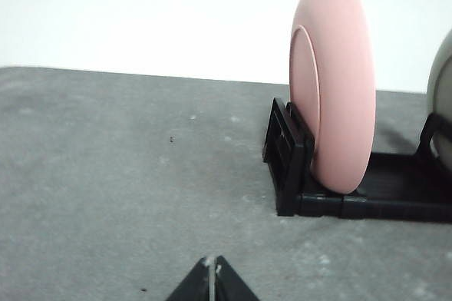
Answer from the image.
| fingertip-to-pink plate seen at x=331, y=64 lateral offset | 88 millimetres right |
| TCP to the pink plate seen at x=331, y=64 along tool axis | 169 millimetres |
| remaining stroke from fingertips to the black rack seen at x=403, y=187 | 266 millimetres |
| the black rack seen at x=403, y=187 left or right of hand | right |
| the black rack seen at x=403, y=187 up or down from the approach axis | down |
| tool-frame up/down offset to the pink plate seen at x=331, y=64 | 63 millimetres up |
